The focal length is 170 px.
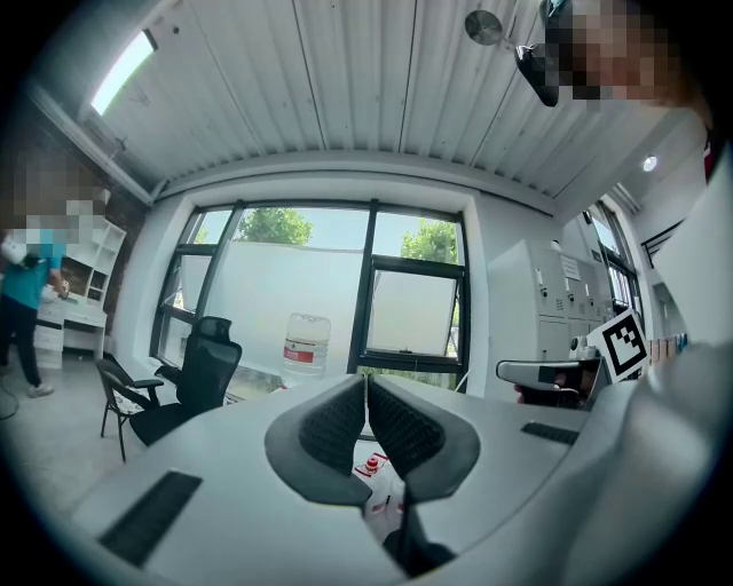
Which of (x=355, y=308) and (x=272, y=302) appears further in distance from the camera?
(x=272, y=302)

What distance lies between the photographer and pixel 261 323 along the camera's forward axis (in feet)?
5.42

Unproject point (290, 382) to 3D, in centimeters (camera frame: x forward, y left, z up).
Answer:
(85.2, 42.9, -50.4)

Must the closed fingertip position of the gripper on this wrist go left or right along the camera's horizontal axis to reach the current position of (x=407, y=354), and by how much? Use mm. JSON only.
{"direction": "right", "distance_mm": 372}

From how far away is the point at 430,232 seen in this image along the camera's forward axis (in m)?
1.87

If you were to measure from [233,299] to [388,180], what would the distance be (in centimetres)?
217.1

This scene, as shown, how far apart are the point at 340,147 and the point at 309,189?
1.953 ft

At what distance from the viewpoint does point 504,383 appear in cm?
90.1

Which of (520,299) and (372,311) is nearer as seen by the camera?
(520,299)

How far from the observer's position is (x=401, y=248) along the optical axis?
181.5 centimetres

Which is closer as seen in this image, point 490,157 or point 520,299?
point 520,299

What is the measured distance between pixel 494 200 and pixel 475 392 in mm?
1978

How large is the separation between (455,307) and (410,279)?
0.56 metres

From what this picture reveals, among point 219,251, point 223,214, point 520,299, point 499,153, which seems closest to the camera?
point 520,299

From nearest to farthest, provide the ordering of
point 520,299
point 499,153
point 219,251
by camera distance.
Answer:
1. point 520,299
2. point 499,153
3. point 219,251

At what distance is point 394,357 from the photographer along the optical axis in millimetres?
1490

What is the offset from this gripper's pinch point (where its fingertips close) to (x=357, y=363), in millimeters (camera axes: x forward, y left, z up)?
(1292, 90, -551)

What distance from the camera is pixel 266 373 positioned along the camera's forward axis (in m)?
1.55

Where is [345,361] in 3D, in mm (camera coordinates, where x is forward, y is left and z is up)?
(1553, 209, -648)

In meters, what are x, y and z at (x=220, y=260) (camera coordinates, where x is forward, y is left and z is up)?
(1.825, 1.899, 0.414)

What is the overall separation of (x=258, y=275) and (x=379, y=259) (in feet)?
4.51

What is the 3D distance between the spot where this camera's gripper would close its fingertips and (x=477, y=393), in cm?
156.8

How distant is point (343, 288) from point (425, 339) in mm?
975

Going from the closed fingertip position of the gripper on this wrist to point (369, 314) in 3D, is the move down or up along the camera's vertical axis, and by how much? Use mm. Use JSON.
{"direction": "down", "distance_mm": 145}

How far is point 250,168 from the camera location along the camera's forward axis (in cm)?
157.1

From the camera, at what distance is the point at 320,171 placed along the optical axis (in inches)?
64.78

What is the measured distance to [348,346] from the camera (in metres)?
1.58
